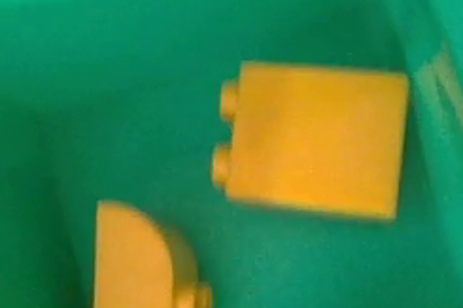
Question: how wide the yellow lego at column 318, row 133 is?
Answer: Roughly 3.9 cm.

